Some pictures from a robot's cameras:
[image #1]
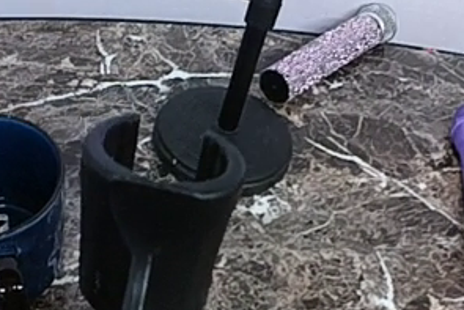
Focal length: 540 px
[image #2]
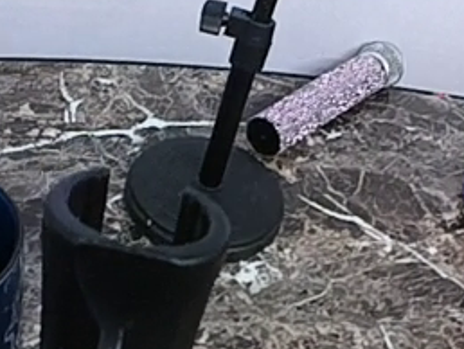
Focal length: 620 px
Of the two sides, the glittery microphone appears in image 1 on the right.
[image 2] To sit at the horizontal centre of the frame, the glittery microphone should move left.
